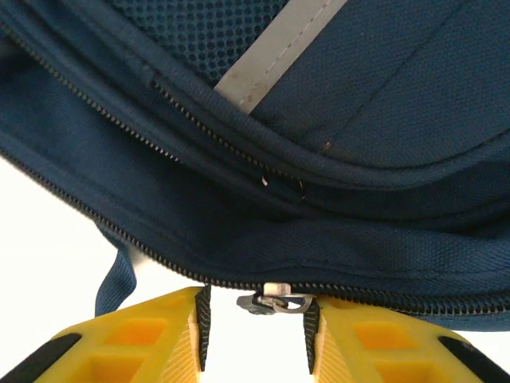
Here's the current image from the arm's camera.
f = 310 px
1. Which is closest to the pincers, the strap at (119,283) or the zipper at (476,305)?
the zipper
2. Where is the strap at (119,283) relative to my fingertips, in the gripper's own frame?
left 69 mm, then down 39 mm, then forward 49 mm
